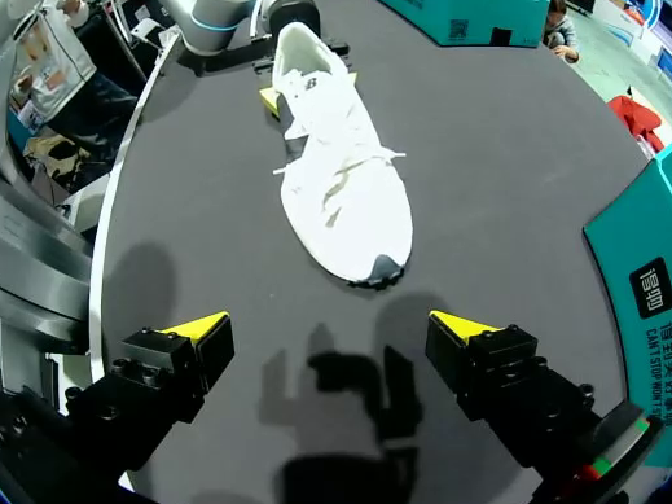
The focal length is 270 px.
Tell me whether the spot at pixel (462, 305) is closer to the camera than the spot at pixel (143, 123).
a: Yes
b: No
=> a
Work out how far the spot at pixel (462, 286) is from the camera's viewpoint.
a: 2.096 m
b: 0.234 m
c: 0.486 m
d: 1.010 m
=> b
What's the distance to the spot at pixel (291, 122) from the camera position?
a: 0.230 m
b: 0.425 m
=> a
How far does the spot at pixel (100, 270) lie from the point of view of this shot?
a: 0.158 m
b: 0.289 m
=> b
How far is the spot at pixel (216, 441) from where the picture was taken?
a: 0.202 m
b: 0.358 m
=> a
